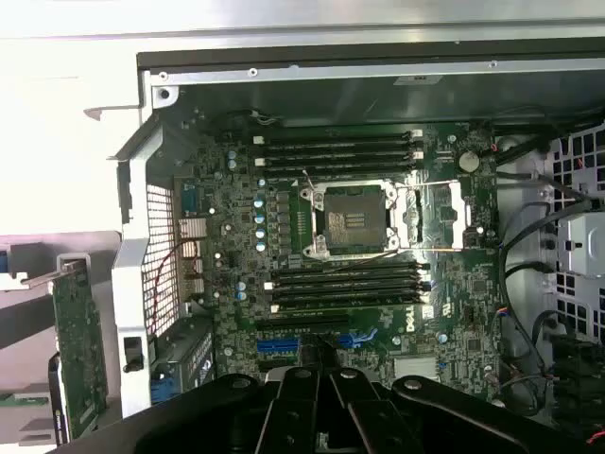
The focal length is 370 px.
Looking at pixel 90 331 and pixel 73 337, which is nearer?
pixel 73 337

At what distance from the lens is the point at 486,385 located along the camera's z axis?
1.219ft

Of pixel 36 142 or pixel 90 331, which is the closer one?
pixel 90 331

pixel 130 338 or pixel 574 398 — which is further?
pixel 574 398

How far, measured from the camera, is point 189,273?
0.339m

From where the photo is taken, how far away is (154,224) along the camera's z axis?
0.866 feet

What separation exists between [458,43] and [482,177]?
0.616ft

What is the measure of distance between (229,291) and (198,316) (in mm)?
36

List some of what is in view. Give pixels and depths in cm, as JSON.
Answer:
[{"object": "CPU socket", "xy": [351, 219], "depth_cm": 35.9}]

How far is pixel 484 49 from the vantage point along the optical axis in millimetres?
210

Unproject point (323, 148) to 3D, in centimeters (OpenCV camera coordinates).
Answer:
(2.1, -7.9, 35.5)

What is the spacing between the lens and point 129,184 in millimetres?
221

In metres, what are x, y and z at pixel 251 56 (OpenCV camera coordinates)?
(-0.028, -0.098, 0.206)

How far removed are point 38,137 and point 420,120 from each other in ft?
1.229

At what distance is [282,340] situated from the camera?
361mm

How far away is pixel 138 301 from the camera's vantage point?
0.207m

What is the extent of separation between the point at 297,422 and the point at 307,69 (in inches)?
7.24

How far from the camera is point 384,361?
1.201 feet
